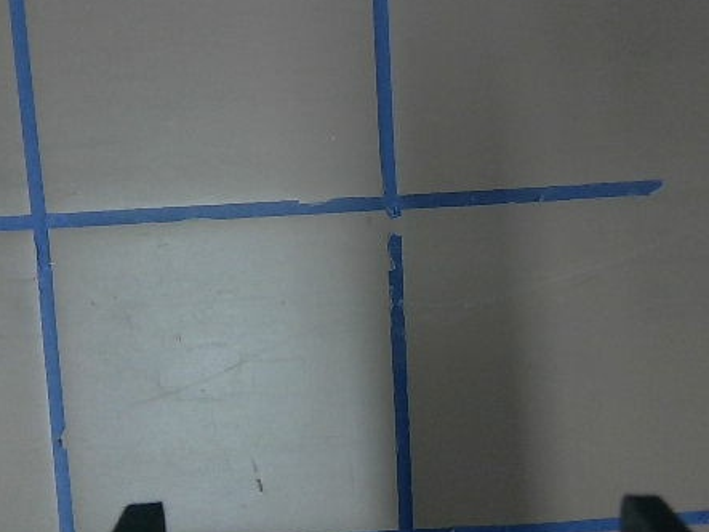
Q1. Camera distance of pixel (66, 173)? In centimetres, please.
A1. 49.0 cm

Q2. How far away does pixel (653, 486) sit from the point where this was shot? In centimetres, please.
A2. 54.4 cm

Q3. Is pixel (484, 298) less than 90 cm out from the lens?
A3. Yes

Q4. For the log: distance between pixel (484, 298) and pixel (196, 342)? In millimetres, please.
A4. 200 mm

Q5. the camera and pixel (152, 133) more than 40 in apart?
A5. No

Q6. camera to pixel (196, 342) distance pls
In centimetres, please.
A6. 51.3 cm

